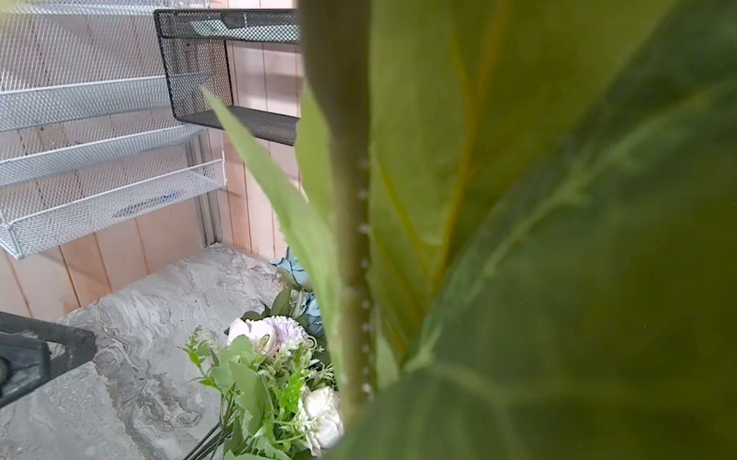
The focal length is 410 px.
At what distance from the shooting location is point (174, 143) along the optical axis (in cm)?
68.7

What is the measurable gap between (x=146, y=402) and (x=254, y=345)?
213mm

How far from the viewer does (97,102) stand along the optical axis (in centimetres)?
55.7

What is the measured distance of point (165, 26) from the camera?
0.547m

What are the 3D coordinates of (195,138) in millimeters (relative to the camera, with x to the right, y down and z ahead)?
(-308, -149, 729)

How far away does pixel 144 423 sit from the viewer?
439mm

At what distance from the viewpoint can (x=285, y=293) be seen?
0.474m

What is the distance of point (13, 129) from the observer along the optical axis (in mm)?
505

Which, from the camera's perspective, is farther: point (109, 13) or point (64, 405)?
point (109, 13)

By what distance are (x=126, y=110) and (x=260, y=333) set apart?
0.428 meters

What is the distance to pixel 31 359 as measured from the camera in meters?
0.144

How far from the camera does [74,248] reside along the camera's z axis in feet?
2.153

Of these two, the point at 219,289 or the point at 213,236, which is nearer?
the point at 219,289

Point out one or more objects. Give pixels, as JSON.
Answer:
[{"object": "thick stem", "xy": [339, 157]}]

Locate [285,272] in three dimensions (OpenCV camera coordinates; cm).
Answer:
(-10.1, 4.9, 48.9)

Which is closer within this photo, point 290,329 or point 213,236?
point 290,329

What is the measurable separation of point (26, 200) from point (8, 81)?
5.71 inches

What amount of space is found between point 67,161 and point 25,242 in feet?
0.396
